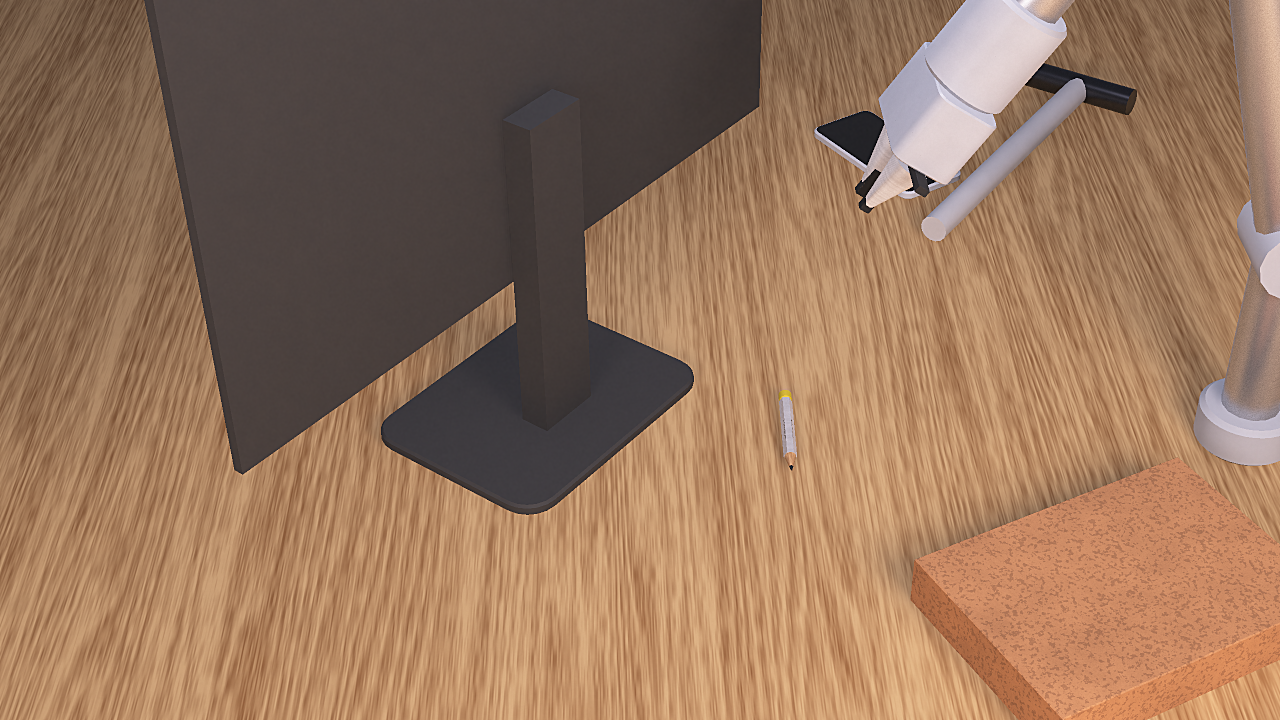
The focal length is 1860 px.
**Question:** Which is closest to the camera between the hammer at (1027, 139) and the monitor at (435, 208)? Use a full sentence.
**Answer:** Out of the hammer at (1027, 139) and the monitor at (435, 208), closest to the camera is the monitor.

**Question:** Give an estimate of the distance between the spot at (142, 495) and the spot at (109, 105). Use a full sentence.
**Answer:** distance from the spot at (142, 495) to the spot at (109, 105) is roughly 0.63 meters

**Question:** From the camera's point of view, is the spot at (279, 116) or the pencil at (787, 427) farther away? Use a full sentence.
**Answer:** Of the two, the pencil at (787, 427) and the spot at (279, 116), the farther is the pencil at (787, 427).

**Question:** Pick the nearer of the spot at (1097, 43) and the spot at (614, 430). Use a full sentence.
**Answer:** Measured from the camera, the closer of the spot at (1097, 43) and the spot at (614, 430) is the spot at (614, 430).

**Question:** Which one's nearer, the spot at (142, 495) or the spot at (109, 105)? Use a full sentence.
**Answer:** Between the spot at (142, 495) and the spot at (109, 105), the lens is nearest to the spot at (142, 495).

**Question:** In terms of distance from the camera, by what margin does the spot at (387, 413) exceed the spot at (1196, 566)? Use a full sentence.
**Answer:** Along the optical axis, the spot at (387, 413) lies beyond the spot at (1196, 566) by 0.21 meters.

